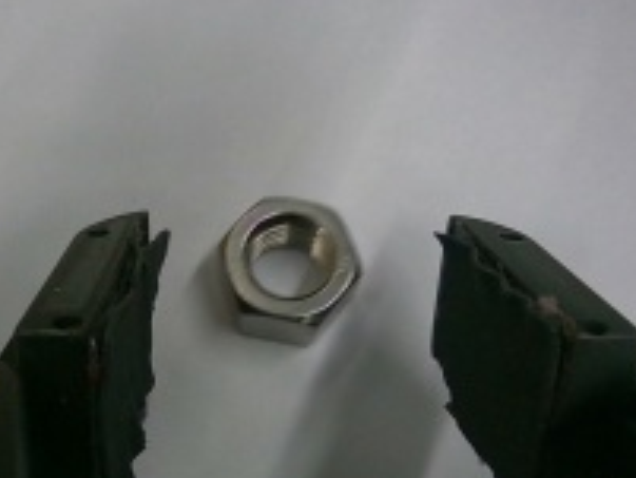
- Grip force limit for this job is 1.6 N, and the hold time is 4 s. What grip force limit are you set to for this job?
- 1.6 N
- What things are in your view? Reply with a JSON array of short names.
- ["silver hex nut", "left gripper jaw", "right gripper jaw", "white surface"]
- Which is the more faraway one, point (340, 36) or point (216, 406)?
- point (340, 36)
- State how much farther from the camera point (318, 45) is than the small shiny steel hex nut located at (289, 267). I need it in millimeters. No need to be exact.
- approx. 23 millimetres
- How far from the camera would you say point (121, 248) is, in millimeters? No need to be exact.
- approx. 86 millimetres
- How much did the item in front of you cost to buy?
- Can't tell from the photo.
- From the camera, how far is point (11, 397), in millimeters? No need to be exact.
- approx. 61 millimetres
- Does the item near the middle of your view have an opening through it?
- Yes, it does.
